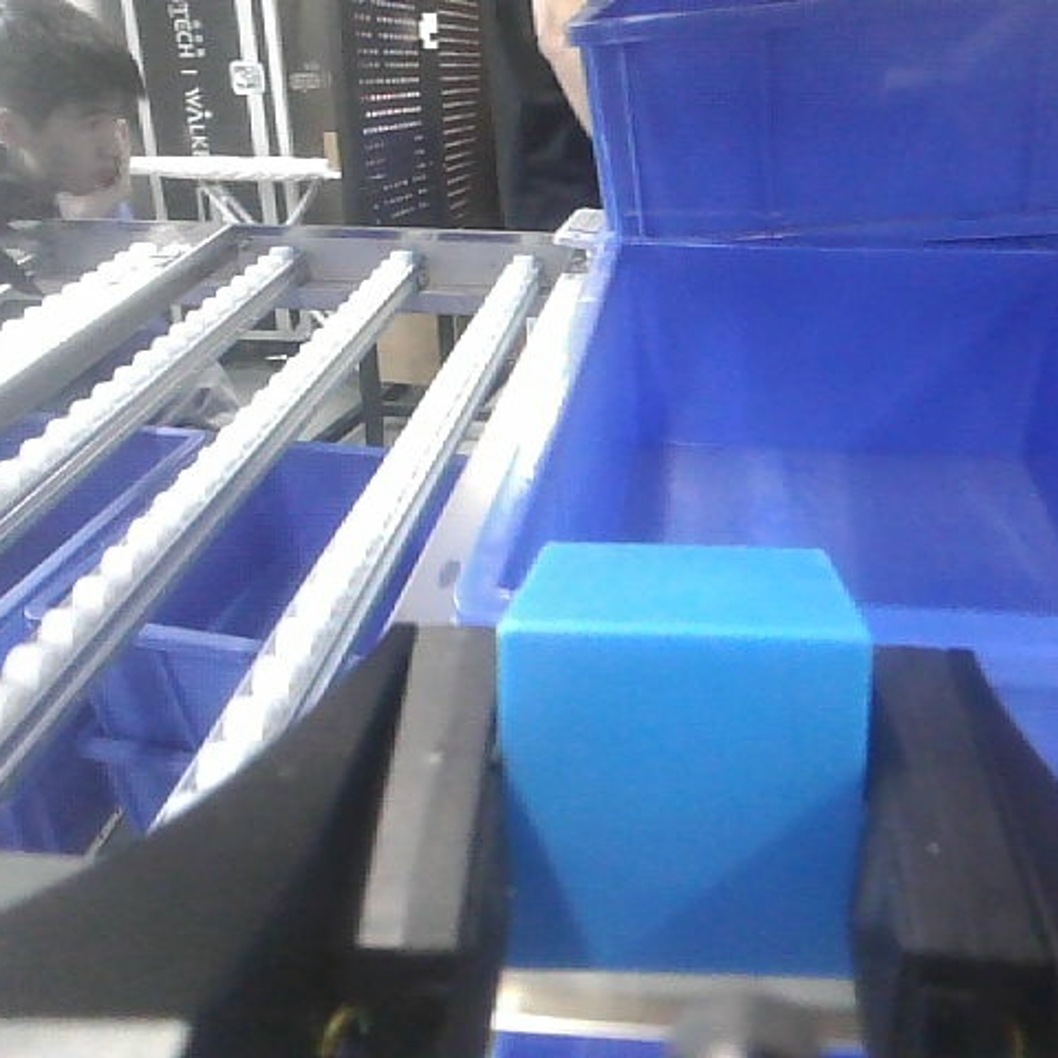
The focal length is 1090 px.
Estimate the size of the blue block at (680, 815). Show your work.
Real size ~ 4.1 cm
Edges: (677, 968), (686, 547)
Size in pixels = sqrt((686 - 677)**2 + (968 - 547)**2) = 421 px
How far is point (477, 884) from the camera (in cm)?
8.5
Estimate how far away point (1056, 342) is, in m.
0.78
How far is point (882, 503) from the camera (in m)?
0.79
